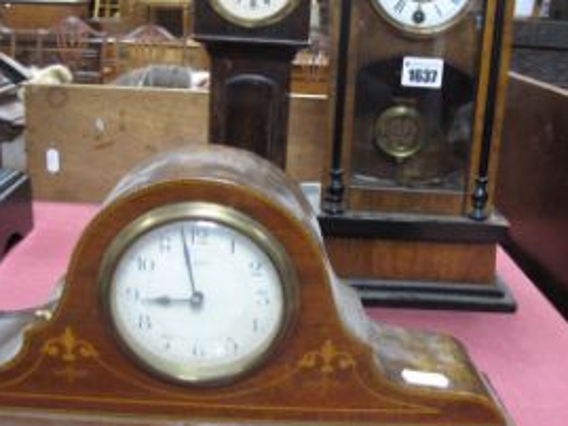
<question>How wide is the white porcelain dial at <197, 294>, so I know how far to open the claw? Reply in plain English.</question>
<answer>Looks like 9.7 cm.</answer>
